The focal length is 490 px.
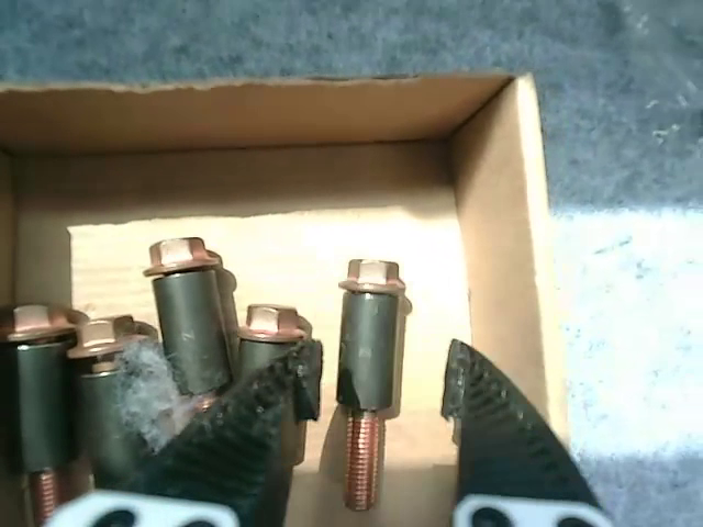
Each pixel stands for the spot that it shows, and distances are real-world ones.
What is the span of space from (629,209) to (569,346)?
0.055 metres

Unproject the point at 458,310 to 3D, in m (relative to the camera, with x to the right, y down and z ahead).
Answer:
(0.032, 0.016, 0.170)

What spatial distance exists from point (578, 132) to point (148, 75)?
0.494 feet

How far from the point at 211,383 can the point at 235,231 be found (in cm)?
4.9

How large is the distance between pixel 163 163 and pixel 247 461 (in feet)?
0.363

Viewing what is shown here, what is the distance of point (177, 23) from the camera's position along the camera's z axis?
0.166 metres

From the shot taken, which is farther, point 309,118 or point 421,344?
point 421,344

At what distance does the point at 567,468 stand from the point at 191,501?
63 mm

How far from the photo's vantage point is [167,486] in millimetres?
75

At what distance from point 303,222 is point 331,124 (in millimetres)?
34

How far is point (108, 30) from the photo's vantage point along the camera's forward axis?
16.3cm

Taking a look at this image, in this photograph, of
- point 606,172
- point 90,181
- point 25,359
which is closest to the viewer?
point 25,359

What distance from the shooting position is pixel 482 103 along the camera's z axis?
0.464 ft

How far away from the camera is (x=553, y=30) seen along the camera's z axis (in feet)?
0.599

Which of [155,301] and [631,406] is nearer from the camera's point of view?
[155,301]

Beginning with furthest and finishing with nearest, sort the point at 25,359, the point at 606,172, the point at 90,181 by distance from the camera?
the point at 606,172, the point at 90,181, the point at 25,359

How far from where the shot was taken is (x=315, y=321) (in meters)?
0.164

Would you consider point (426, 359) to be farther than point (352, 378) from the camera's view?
Yes

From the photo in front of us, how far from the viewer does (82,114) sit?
126 mm

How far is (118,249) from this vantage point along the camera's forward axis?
6.21 inches

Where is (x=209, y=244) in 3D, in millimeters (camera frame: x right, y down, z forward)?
(-50, -6, 161)

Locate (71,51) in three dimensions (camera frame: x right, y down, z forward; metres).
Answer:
(-0.095, -0.069, 0.161)

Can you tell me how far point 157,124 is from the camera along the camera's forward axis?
0.448ft
